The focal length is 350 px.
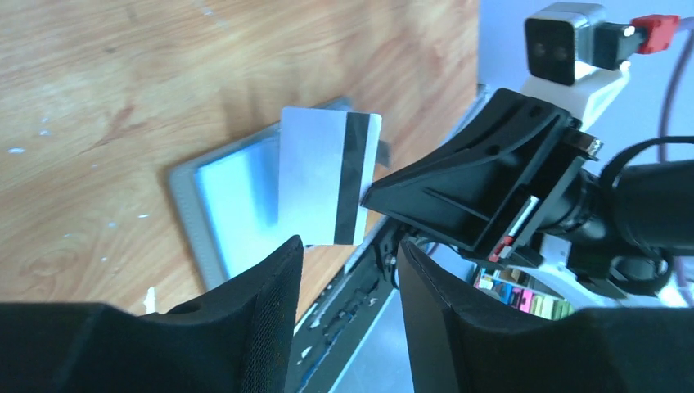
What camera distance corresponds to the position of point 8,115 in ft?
0.405

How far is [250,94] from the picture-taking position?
20.8 centimetres

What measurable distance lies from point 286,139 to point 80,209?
0.322ft

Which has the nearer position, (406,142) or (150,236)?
(150,236)

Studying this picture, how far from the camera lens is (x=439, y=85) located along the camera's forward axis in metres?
0.442

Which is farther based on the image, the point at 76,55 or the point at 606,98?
the point at 606,98

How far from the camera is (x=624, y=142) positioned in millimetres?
556

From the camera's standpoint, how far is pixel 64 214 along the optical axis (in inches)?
5.65

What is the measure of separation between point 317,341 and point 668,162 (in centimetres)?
30.4

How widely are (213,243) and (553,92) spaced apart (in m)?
0.230

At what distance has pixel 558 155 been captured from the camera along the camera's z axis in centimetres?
21.3

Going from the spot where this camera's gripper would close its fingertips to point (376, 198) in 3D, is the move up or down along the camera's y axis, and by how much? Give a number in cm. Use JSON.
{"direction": "up", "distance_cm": 1.9}

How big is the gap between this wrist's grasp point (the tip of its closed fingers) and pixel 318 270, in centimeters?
16.7

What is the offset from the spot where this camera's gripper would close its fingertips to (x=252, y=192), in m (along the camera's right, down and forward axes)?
(-0.059, -0.023, 0.060)

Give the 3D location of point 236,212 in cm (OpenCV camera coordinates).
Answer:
(-6.7, 0.7, 20.3)

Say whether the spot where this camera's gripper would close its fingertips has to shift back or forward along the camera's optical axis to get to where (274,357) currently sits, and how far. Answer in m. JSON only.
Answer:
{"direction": "back", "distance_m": 0.057}

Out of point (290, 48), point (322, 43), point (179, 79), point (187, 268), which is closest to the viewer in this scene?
point (179, 79)

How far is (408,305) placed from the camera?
120mm

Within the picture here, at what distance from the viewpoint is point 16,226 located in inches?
5.18

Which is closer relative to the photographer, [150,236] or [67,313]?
[67,313]

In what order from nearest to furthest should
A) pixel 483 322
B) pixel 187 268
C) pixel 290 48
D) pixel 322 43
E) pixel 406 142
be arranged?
pixel 483 322 < pixel 187 268 < pixel 290 48 < pixel 322 43 < pixel 406 142

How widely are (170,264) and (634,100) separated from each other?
63.0 cm

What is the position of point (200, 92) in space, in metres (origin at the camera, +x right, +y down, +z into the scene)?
(-0.079, -0.055, 0.181)

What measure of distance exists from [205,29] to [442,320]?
176 millimetres

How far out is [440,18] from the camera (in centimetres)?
40.2

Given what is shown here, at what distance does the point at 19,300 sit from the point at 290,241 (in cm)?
11.0

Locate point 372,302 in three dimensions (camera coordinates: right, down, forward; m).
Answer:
(0.022, 0.116, 0.402)
